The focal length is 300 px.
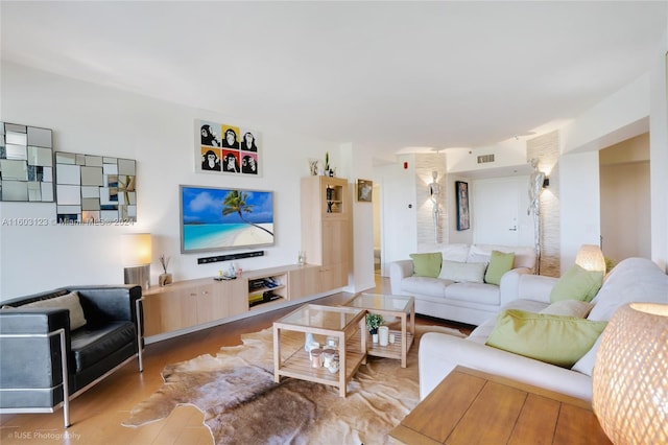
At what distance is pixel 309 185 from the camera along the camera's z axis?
4.43 m

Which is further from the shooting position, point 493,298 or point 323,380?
point 493,298

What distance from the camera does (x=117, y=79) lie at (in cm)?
271

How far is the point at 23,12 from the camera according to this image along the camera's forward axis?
5.93 feet

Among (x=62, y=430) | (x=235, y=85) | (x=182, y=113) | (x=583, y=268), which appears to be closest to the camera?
(x=62, y=430)

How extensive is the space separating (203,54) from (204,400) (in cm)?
252

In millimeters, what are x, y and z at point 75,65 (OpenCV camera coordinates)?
(-2114, -1285, 2449)

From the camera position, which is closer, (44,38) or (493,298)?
(44,38)

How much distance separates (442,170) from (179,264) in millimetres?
5134

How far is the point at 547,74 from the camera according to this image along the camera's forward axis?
2.73 metres

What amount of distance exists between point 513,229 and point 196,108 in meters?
6.42

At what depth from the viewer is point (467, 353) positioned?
1.34 m

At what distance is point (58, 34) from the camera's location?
6.69 ft

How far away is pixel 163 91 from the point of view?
297cm

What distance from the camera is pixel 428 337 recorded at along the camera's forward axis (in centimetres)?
151

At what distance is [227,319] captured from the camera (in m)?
3.66

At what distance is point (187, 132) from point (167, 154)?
0.35m

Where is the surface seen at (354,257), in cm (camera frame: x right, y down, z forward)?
(34, 59, 504)

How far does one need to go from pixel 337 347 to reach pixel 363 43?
234 centimetres

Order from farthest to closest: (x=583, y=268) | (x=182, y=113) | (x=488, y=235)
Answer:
(x=488, y=235) → (x=182, y=113) → (x=583, y=268)

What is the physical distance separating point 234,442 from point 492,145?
19.7 ft

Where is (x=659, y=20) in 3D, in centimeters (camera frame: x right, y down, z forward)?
(219, -136, 202)

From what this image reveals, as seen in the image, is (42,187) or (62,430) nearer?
(62,430)
